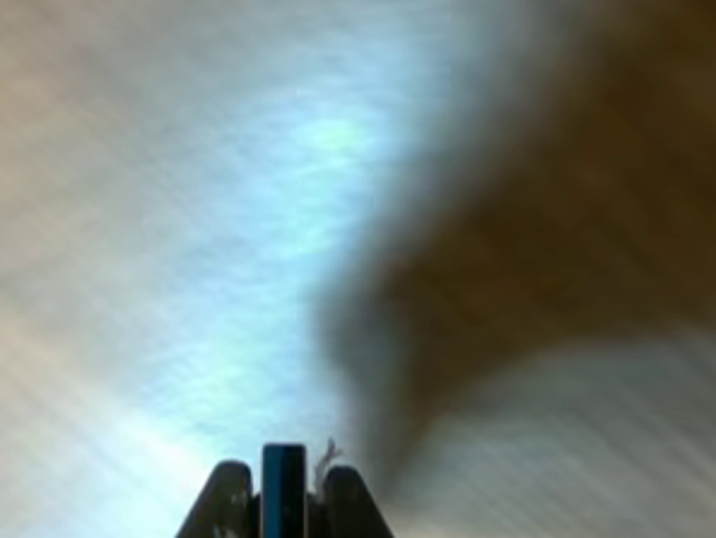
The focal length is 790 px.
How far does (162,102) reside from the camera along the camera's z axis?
0.290ft

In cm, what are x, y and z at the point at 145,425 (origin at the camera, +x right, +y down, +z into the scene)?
(-3.5, 2.6, 12.9)

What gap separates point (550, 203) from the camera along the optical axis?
0.258 feet

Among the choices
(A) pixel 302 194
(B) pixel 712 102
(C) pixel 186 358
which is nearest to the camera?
(B) pixel 712 102

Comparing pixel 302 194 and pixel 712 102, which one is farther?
pixel 302 194

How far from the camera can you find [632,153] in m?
0.07

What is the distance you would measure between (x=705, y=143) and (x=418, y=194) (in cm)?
2.8

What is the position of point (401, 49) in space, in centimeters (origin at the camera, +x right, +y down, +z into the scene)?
(0.4, -2.1, 7.4)

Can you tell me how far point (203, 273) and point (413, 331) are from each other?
29mm

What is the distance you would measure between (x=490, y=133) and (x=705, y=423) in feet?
0.13

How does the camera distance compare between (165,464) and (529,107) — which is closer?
(529,107)

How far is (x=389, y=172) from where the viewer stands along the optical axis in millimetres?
83

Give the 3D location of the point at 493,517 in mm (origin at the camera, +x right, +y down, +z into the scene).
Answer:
(18, 34, 110)

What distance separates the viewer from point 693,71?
0.07m

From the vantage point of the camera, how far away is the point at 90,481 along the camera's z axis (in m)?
0.15

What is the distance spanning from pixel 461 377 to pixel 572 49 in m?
0.04

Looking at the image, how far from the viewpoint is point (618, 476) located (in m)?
0.10

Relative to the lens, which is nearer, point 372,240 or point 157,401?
point 372,240

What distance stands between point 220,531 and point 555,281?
0.138 ft

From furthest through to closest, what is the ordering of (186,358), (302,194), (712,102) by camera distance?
1. (186,358)
2. (302,194)
3. (712,102)

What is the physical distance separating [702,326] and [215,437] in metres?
0.07

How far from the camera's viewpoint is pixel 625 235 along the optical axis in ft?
0.26

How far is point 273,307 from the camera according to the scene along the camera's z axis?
0.10 meters
